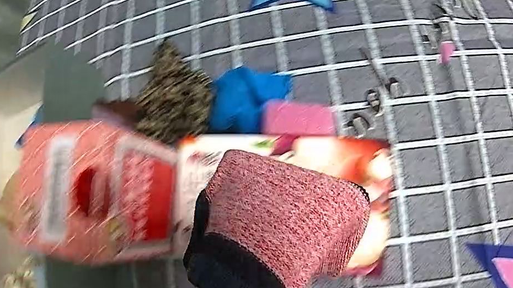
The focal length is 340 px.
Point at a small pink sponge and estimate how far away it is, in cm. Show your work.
Position in the image: (298, 119)
Endpoints: (261, 118), (336, 121)
Size in the image = sqrt((336 - 261)**2 + (121 - 118)**2) = 75 px
Actual size ~ 5.1 cm
Depth = focal length * actual size / size in the image = 340 * 5.1 / 75 = 23.1 cm
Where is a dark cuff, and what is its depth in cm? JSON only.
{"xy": [238, 277], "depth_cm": 9.0}
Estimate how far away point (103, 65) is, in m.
0.35
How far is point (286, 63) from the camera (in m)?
0.30
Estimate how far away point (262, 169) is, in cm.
10.8
